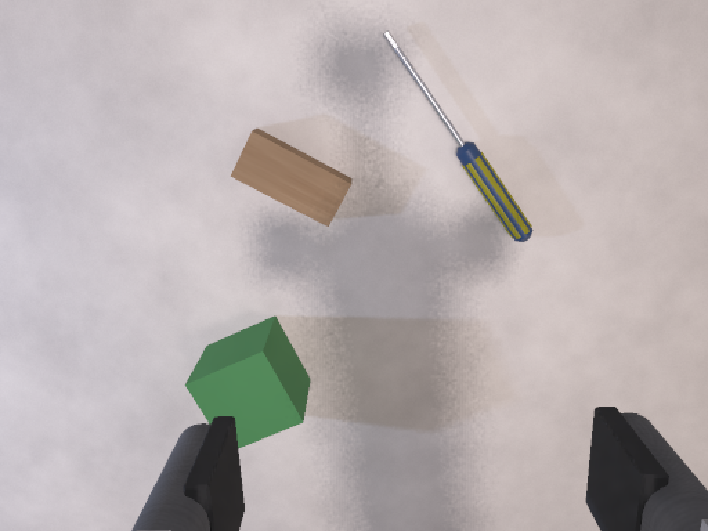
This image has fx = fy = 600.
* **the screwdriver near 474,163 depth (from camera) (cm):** 35.2
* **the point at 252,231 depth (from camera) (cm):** 38.1
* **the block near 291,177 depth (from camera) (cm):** 35.1
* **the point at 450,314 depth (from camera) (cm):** 39.7
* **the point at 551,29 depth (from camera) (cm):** 34.1
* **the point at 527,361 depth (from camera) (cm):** 40.7
